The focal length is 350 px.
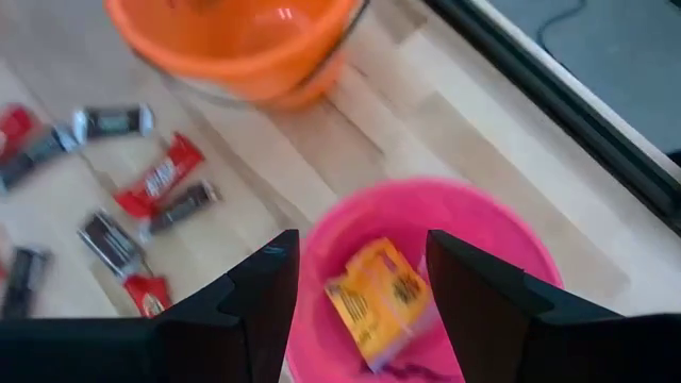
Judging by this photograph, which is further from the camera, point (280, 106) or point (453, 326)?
point (280, 106)

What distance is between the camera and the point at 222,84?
20.4 centimetres

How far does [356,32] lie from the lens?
331 millimetres

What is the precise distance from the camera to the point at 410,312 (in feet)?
0.889

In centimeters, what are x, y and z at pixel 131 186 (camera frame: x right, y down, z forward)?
(-19.4, -0.3, 32.1)

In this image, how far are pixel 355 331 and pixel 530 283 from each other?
20.6 cm

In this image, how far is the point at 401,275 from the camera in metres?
0.278

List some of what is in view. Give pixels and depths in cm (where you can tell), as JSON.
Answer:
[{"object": "pink bucket", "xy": [449, 227]}, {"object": "yellow packet", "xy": [379, 298], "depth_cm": 26.9}]

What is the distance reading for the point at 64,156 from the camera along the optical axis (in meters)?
0.342

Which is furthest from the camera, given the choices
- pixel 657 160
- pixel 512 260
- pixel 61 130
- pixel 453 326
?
pixel 61 130

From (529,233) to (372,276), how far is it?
0.420ft

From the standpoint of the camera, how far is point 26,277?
317 mm

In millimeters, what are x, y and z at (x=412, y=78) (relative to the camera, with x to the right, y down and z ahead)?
(67, -102, 318)

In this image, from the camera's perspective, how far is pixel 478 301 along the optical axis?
0.077 meters

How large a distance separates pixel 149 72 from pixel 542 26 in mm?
1299

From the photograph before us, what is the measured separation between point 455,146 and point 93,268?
1.155ft

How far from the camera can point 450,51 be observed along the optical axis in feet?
1.045

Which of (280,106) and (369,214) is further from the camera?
(280,106)
